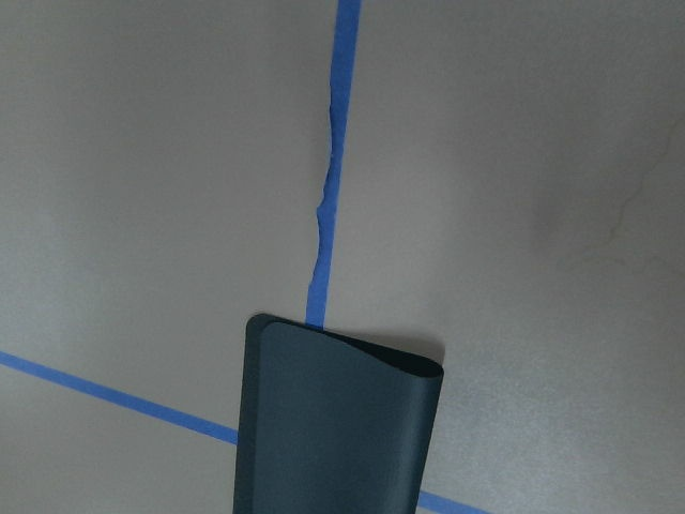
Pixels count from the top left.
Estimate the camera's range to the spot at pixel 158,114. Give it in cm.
24.4 centimetres.

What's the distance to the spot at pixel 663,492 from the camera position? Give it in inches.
8.4 inches.

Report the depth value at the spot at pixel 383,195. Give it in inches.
8.6 inches.

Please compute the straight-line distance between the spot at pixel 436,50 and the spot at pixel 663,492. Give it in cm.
21.1 centimetres.

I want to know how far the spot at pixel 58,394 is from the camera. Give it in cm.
32.2 centimetres.

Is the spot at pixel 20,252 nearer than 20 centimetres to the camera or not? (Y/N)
N.

